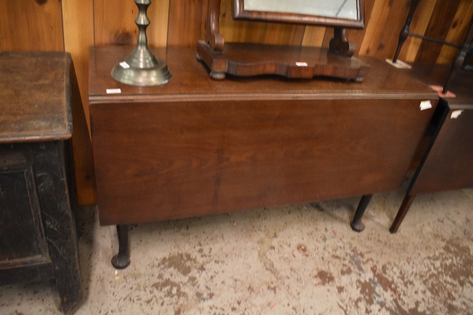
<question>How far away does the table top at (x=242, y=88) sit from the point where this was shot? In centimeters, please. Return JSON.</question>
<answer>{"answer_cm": 182.5}</answer>
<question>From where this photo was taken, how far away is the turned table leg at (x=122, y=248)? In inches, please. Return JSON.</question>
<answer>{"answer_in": 84.1}</answer>
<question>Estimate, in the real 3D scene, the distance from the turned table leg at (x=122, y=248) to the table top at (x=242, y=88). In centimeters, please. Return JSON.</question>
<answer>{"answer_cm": 84.5}</answer>
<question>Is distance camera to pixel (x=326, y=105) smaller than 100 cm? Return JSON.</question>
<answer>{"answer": false}</answer>
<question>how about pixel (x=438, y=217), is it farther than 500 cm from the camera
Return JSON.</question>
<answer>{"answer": false}</answer>
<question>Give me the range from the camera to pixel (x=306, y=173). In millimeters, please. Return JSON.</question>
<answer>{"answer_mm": 2072}</answer>
